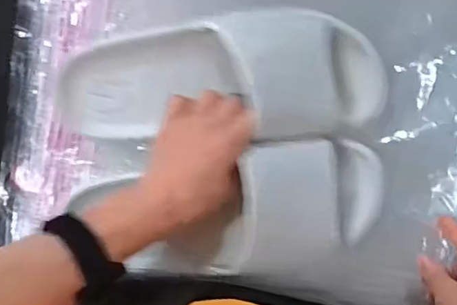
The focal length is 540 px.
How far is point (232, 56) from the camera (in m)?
0.421
